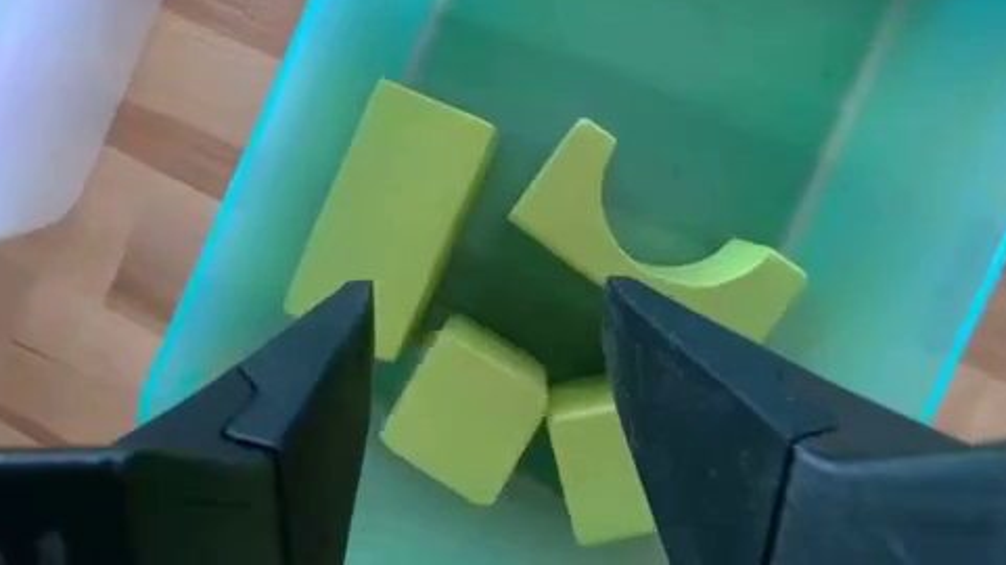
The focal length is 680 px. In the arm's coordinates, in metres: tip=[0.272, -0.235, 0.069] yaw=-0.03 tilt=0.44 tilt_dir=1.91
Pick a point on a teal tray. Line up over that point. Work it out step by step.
Teal tray: pixel (921, 126)
Going straight down, the gripper lands at: (516, 273)
Offset right in the picture ≈ 0.095 m
Offset up in the picture ≈ 0.036 m
Picture right, in the arm's axes = (cos(yaw), sin(yaw)) = (cos(-0.03), sin(-0.03)) = (1.000, -0.030)
Picture up, in the arm's axes = (-sin(yaw), cos(yaw)) = (0.030, 1.000)
Move = offset right · picture right + offset up · picture up = 0.095 · (1.000, -0.030) + 0.036 · (0.030, 1.000) = (0.096, 0.033) m
Target = tip + move = (0.272, -0.235) + (0.096, 0.033) = (0.368, -0.202) m
Distance to move = √(0.096² + 0.033²) = 0.102 m
Already lined up (within 0.02 m)? 0.102 ≥ 0.02, so no
